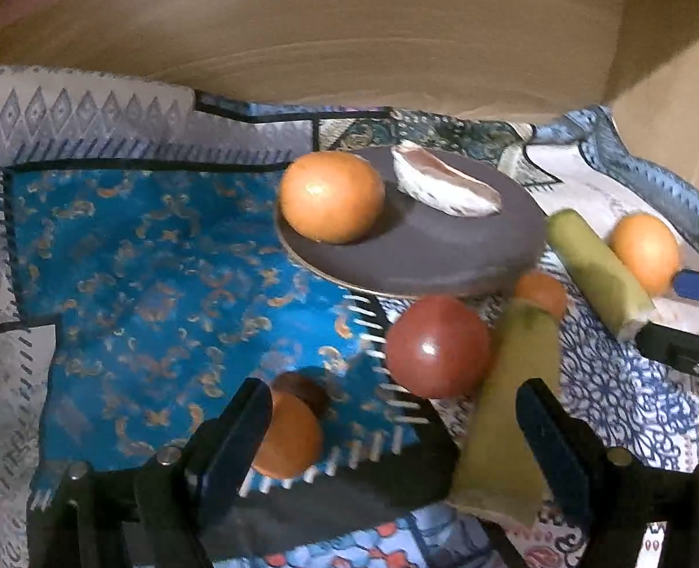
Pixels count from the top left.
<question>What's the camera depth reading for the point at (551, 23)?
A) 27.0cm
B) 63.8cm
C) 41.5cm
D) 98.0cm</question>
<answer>A</answer>
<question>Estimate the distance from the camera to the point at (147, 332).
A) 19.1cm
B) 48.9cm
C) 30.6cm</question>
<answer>A</answer>
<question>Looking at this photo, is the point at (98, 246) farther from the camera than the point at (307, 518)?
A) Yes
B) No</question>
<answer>A</answer>
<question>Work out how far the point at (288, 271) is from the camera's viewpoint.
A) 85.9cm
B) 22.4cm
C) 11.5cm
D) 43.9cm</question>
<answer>B</answer>
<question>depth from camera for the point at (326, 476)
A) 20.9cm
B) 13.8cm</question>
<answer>B</answer>
